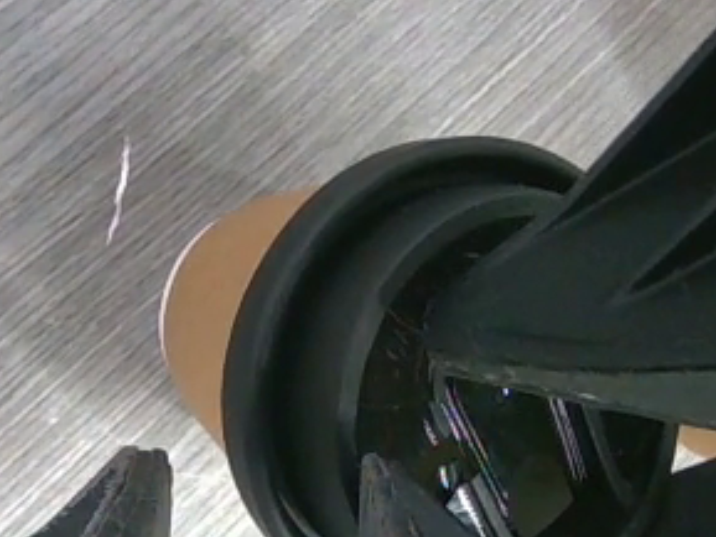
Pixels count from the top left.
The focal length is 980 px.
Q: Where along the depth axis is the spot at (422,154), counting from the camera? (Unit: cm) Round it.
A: Depth: 16 centimetres.
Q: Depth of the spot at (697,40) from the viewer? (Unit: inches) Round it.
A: Maybe 12 inches.
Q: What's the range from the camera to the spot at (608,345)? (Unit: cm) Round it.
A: It's roughly 12 centimetres from the lens.
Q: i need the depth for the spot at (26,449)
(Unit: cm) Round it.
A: Close to 23 centimetres.
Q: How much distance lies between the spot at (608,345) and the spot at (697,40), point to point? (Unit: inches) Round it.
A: Somewhere around 9 inches.
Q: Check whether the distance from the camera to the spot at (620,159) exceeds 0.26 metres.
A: No
